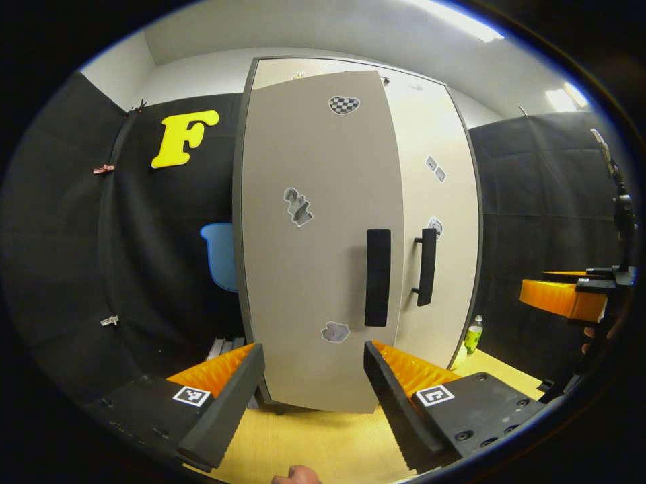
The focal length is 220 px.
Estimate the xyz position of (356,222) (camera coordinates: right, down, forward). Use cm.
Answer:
(4.8, -3.3, 30.6)

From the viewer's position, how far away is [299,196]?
0.332 m

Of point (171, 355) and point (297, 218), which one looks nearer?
point (297, 218)

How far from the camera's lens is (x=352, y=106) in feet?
0.945

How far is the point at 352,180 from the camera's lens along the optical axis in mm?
303

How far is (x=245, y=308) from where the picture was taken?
388 mm

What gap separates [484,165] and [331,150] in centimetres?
111.6

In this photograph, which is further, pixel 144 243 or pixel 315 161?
pixel 144 243

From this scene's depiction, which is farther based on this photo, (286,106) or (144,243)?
(144,243)

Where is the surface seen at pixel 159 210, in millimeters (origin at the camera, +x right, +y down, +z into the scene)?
(-689, -159, 712)

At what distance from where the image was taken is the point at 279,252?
353 mm

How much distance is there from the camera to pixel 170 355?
69.2cm

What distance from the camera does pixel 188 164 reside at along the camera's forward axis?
75.2 cm

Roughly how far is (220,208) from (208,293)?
42.5 cm

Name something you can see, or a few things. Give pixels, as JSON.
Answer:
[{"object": "tabletop", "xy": [315, 444]}]

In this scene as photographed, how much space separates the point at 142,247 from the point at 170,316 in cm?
36.5

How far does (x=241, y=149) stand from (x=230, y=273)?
0.660 metres

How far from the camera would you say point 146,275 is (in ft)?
2.217
